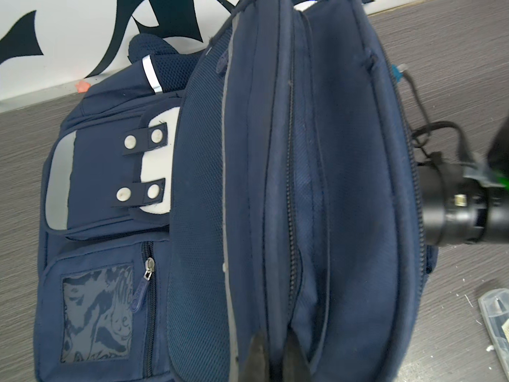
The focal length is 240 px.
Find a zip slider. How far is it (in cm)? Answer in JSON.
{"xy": [142, 289], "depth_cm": 25.1}
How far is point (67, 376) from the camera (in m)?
0.242
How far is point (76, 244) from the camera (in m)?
0.278
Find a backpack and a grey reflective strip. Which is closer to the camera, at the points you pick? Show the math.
Backpack: at (262, 216), depth ~ 8.6 cm
Grey reflective strip: at (62, 161), depth ~ 29.7 cm
Compare the depths: 8.6 < 29.7
Closer to the camera: backpack
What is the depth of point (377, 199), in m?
0.090
